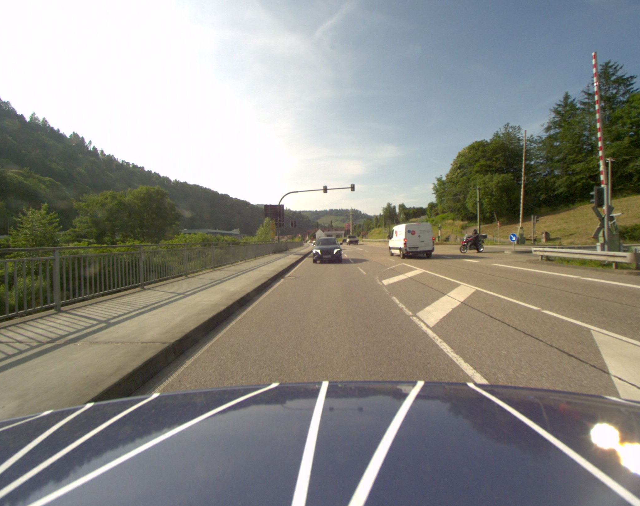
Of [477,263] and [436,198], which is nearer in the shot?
[477,263]

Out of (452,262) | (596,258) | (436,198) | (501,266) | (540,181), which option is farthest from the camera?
(436,198)

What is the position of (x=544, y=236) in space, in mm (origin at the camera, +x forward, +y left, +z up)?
(32569, -26422, 1956)

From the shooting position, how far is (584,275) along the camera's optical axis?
9361 millimetres

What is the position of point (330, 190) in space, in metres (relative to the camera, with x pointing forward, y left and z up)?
(31.26, -1.24, 7.05)

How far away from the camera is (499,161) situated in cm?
5008

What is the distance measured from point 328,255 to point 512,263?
10178 mm

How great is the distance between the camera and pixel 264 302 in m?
7.71

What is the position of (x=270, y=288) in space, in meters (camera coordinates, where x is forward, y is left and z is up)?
(9.86, 1.71, -1.21)

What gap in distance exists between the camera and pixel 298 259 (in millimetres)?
20277

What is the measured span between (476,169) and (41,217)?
69.9 m

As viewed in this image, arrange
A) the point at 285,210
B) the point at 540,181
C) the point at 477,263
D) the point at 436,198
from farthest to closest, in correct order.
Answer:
the point at 436,198 → the point at 540,181 → the point at 285,210 → the point at 477,263

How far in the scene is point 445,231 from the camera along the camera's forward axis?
55.1m

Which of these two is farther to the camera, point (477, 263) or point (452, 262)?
point (452, 262)

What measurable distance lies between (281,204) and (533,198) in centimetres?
4820

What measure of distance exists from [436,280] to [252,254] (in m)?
12.7

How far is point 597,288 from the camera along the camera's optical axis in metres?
7.30

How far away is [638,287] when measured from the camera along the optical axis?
23.6ft

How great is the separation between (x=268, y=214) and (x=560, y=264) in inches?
998

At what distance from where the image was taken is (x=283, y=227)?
101 ft

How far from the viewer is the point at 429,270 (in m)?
12.2

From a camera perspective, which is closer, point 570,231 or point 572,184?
point 570,231

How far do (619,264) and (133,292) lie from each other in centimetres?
1677
